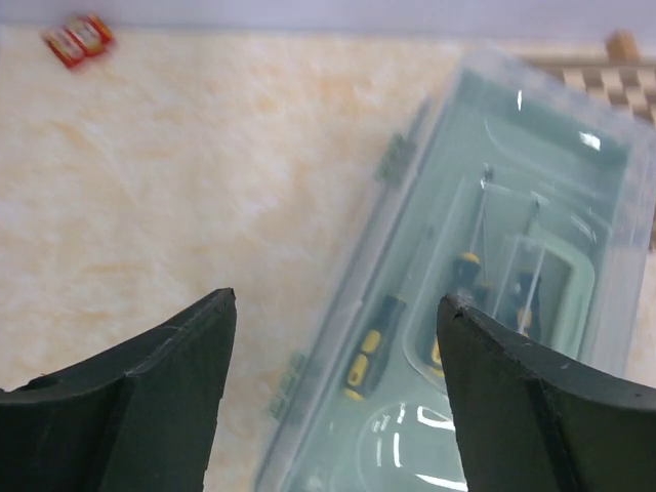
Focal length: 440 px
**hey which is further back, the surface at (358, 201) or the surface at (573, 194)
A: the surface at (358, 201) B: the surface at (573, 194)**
A

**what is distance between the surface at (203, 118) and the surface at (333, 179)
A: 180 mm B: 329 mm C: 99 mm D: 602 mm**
A

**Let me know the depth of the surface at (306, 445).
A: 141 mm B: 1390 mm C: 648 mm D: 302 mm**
D

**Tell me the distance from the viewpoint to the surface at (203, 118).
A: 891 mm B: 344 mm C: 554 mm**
C

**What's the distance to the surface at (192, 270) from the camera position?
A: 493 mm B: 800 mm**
A

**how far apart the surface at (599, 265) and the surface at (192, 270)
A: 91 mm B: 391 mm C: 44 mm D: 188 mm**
B

